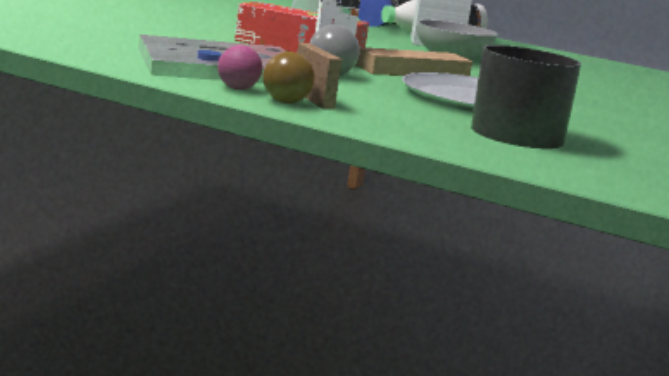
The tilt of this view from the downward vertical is 72°.
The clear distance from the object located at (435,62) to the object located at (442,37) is 63 mm.
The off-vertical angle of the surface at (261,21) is 0°.
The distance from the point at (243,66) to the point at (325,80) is 92 mm.
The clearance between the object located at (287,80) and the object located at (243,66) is 13 mm.
